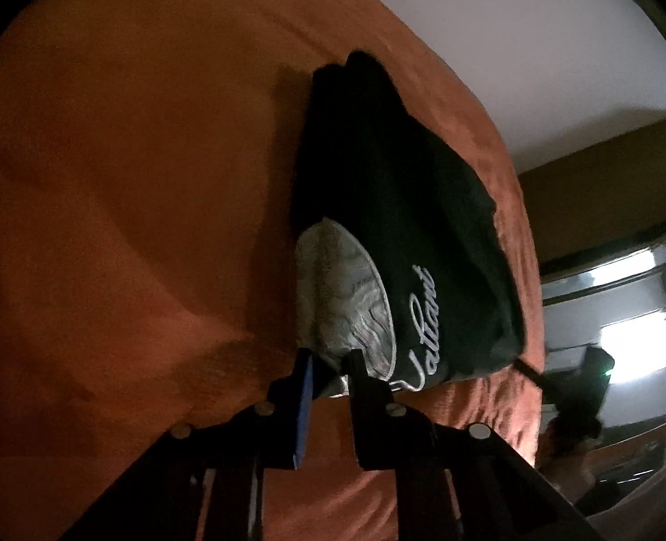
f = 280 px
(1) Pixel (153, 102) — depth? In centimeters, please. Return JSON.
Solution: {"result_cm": 11.9}
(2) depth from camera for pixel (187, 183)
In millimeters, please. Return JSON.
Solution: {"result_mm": 129}
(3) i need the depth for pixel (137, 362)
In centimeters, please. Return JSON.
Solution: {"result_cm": 9.6}
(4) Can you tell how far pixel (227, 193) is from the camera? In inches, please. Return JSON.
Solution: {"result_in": 5.7}
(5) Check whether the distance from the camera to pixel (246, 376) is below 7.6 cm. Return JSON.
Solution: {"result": false}
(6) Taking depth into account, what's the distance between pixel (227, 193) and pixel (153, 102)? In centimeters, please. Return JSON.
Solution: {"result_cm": 8.2}
